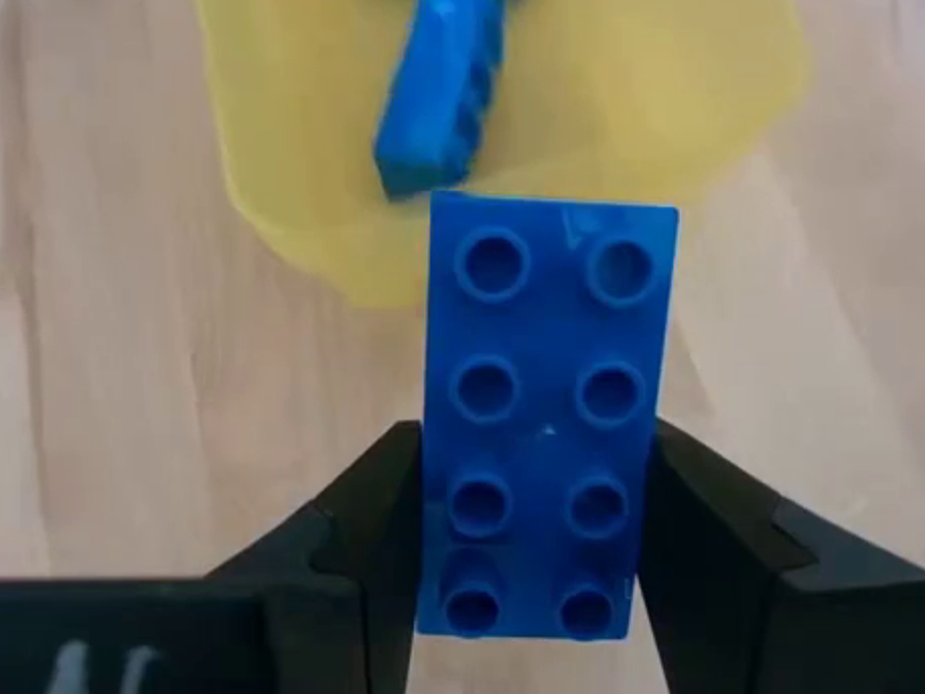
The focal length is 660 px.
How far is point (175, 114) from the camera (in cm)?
22.1
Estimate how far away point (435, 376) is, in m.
0.085
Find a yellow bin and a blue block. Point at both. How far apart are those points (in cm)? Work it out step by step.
Yellow bin: pixel (656, 55), depth ≈ 21.7 cm
Blue block: pixel (548, 268), depth ≈ 8.2 cm
Gap across the image ≈ 10.1 cm
Depth gap = 21.7 - 8.2 = 13.5 cm
Straight-line distance = √(gap across the image² + depth gap²) = √(10.1² + 13.5²) = 16.9 cm
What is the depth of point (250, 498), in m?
0.180
